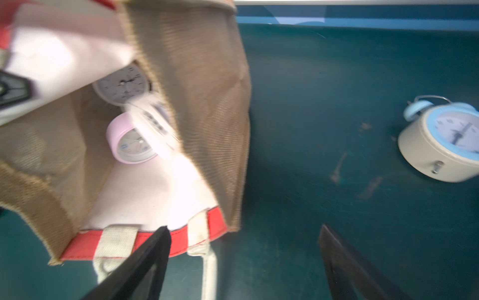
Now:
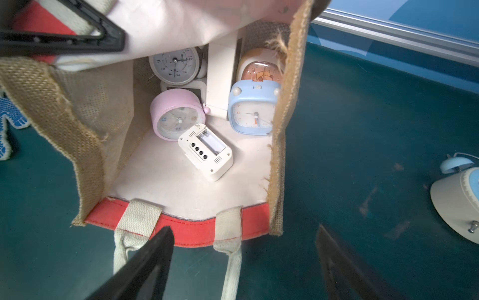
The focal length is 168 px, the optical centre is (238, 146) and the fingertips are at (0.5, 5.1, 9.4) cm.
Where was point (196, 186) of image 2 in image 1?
[171, 196]
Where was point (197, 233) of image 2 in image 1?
[175, 242]
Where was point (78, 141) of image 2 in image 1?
[22, 191]
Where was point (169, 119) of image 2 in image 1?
[130, 144]
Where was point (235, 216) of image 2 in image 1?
[203, 220]
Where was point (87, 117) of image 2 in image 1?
[29, 165]
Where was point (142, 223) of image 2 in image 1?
[119, 246]
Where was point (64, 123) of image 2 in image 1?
[3, 179]
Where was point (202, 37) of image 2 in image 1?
[120, 59]
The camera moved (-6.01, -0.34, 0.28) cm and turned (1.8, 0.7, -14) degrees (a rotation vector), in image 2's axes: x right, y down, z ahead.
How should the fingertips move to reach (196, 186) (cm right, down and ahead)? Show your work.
In image 1: (171, 196)
Lens distortion: small
With the camera's turn undone = (171, 196) rotated by (-1.8, -0.7, 14) degrees = (157, 184)
Shift in x = 157 - 196 = -39 px
Pixels from centre = 157 - 238 = -81 px
Depth = (focal length * move right - pixels from centre * move ahead) / shift = (168 * (-6.01) - (-81) * 0.28) / (-39) = (-1009.68 - (-22.68)) / (-39) = -987 / (-39) = 25.3 cm
Right of the camera ~ -6.3 cm
Down from the camera ~ 5.5 cm
Offset = (right, down, depth) - fingertips = (-6.3, 5.5, 25.3) - (0.5, 5.1, 9.4) = (-6.8, 0.4, 15.9) cm
Between the fingers? no
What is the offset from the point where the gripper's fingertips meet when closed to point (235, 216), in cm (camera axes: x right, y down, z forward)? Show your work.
In image 1: (203, 220)
Lens distortion: small
With the camera's turn undone = (203, 220) rotated by (-1.8, -0.7, 14) degrees = (183, 215)
Shift in x = 183 - 235 = -52 px
Pixels from centre = 183 - 238 = -55 px
Depth = (focal length * move right - pixels from centre * move ahead) / shift = (168 * (-6.01) - (-55) * 0.28) / (-52) = (-1009.68 - (-15.4)) / (-52) = -994.28 / (-52) = 19.1 cm
Right of the camera ~ -0.3 cm
Down from the camera ~ 7.4 cm
Offset = (right, down, depth) - fingertips = (-0.3, 7.4, 19.1) - (0.5, 5.1, 9.4) = (-0.8, 2.3, 9.7) cm
Between the fingers? no
